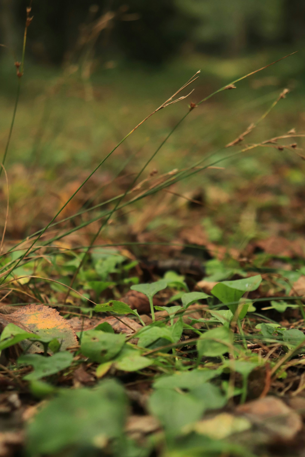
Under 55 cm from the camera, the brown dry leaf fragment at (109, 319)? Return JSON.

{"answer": true}

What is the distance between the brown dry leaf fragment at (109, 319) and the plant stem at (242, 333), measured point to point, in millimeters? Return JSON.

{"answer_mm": 90}

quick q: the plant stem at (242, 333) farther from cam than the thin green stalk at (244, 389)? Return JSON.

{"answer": true}

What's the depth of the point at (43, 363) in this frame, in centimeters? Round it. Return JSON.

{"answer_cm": 23}

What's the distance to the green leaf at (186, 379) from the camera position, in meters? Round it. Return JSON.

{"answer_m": 0.22}

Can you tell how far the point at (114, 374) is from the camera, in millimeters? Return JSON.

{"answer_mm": 235}

